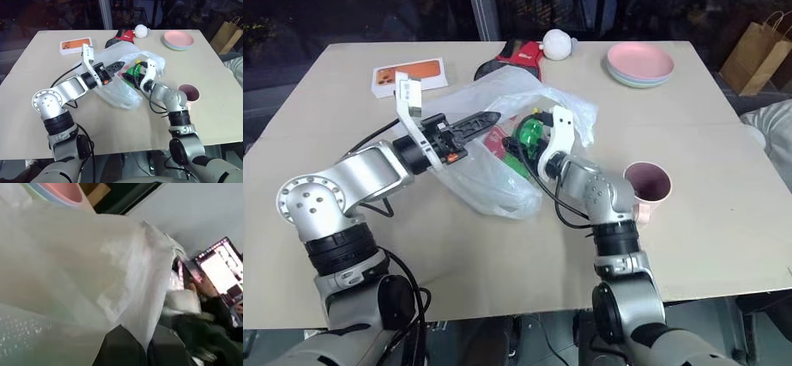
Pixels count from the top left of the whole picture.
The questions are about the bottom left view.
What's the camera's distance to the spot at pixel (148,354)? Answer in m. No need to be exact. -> 0.08 meters.
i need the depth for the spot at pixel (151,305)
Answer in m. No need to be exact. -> 0.09 meters.
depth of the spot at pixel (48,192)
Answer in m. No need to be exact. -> 0.51 meters.
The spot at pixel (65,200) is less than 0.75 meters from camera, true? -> Yep.
